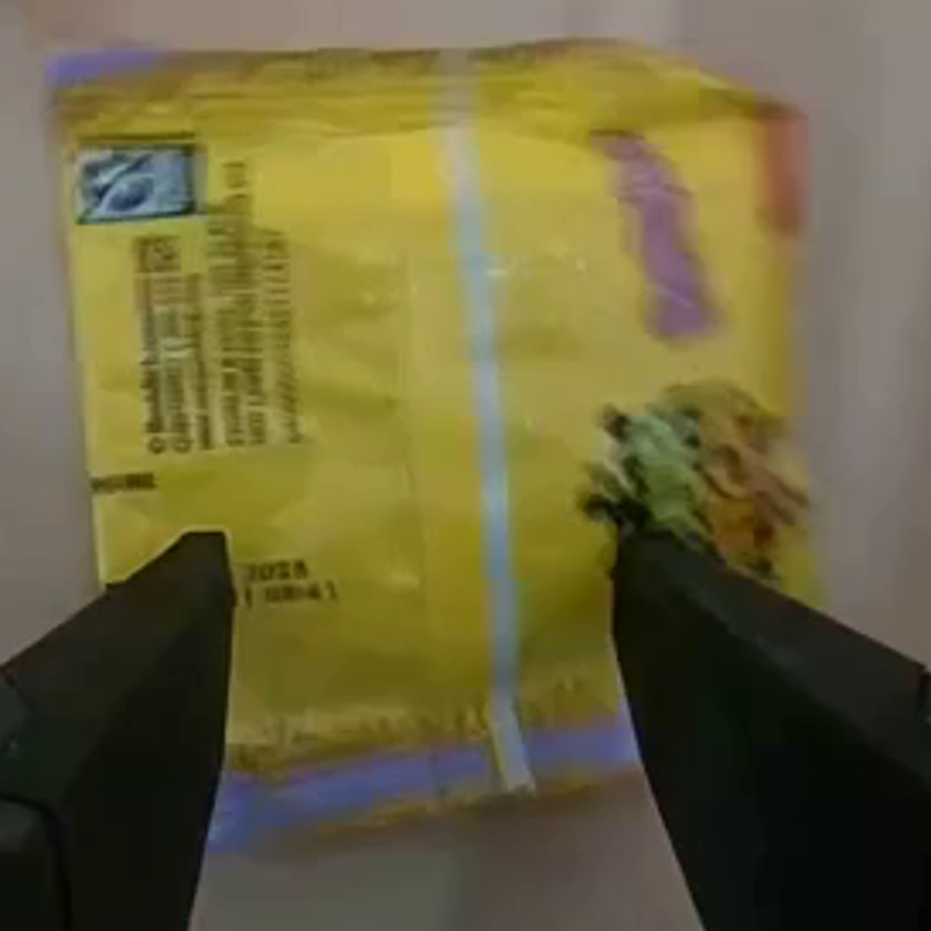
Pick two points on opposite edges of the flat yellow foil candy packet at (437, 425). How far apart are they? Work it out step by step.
Physical size: about 8.1 cm
Opposite edges: (426, 49), (449, 806)
Apparent size = sqrt((449 - 426)^2 + (806 - 49)^2) = 757 px
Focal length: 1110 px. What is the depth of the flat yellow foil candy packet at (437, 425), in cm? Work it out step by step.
Depth = focal length * physical size / apparent size = 1110 * 8.1 / 757 = 11.9 cm
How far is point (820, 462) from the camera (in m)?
0.140
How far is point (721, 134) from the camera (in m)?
0.119
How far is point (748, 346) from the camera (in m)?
0.120
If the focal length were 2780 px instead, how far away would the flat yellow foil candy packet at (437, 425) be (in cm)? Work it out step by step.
Depth = focal length * physical size / apparent size = 2780 * 8.1 / 757 = 29.7 cm
